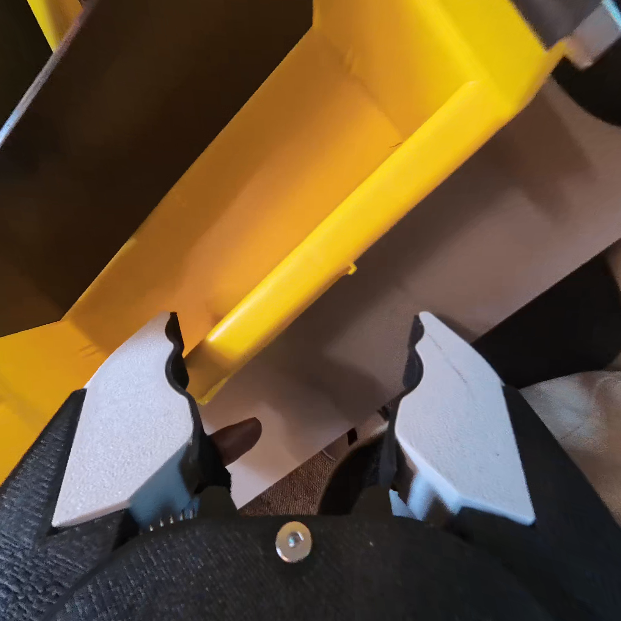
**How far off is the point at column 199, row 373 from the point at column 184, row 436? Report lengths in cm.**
Around 4.5cm

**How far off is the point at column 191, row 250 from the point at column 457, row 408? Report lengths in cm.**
Around 13.4cm

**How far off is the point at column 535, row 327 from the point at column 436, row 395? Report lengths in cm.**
Around 14.2cm

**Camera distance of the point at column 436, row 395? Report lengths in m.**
Around 0.082m

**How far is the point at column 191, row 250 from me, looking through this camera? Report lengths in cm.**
Around 15.3cm

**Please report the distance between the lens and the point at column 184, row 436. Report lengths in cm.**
Around 6.8cm

